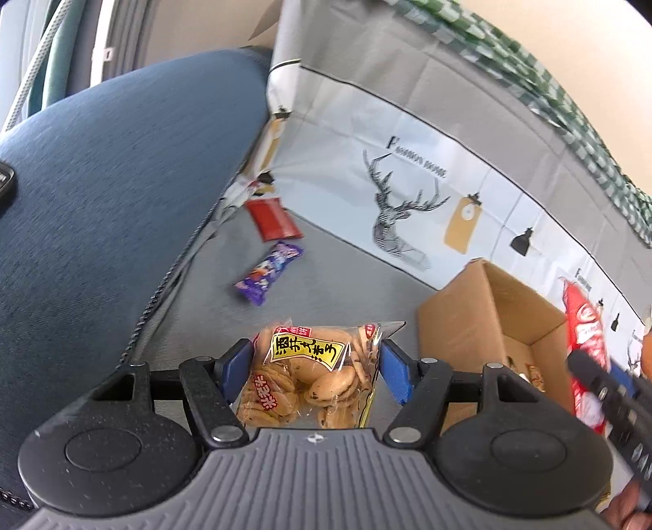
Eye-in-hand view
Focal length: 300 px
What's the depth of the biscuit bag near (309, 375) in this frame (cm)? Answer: 12.8
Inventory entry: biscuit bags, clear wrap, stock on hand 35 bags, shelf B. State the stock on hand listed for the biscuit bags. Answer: The stock on hand is 35 bags.
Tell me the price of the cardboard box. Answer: Can't tell from the photo
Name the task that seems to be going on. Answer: Gripping a packaged snack
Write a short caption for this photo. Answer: A black gripper closes around a clear bag of round biscuits near an open cardboard box.
